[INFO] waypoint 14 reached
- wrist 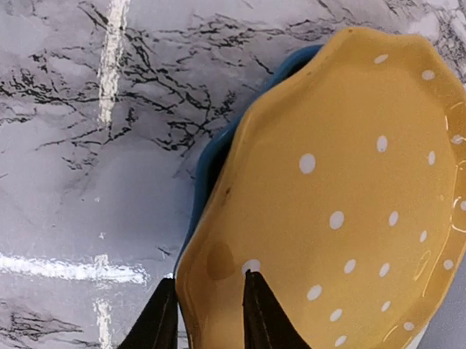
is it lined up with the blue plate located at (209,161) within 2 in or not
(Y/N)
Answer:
Y.
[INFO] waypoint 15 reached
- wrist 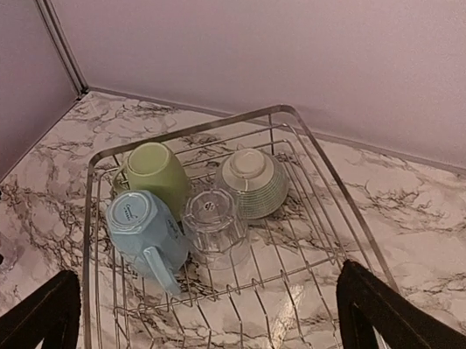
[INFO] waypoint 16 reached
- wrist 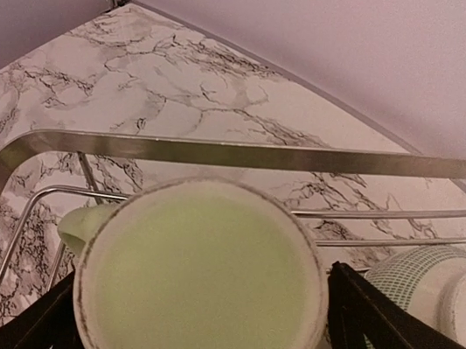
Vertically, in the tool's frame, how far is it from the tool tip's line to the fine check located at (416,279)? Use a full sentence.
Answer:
The up/down move of the end effector in its own frame that lines it up with the fine check located at (416,279) is 0.8 in down.
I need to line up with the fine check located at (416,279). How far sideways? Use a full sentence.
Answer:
I need to move sideways to line up with the fine check located at (416,279), and the move is 3.9 in to the right.
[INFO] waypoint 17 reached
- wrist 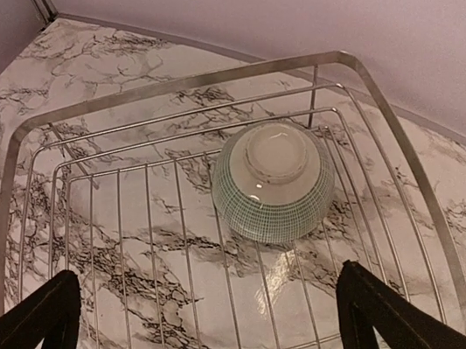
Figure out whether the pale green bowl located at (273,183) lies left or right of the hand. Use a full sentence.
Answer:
From the hand's current position, the pale green bowl located at (273,183) is to the right.
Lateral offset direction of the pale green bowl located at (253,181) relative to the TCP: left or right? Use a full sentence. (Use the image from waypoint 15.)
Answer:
Aligning the TCP with the pale green bowl located at (253,181) requires a shift to the right.
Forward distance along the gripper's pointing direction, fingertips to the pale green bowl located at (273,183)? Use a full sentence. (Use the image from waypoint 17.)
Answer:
Depth-wise, along the approach, the pale green bowl located at (273,183) lies in front of the fingers by 4.4 in.
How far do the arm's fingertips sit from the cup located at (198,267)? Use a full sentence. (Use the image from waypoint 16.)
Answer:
The distance separating the cup located at (198,267) from the fingertips is 1.5 in.
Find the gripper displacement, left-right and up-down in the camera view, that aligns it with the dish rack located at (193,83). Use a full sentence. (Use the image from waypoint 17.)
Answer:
Lining the jaws up with the dish rack located at (193,83) requires a translation of 0.3 in to the left and 0.9 in up.
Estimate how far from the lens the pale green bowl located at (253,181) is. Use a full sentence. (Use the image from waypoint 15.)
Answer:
The range from the camera to the pale green bowl located at (253,181) is 15.3 in.
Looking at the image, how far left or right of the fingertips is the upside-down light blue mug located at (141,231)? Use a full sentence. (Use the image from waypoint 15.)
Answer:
The side offset from the fingertips to the upside-down light blue mug located at (141,231) works out to 2.5 in to the left.
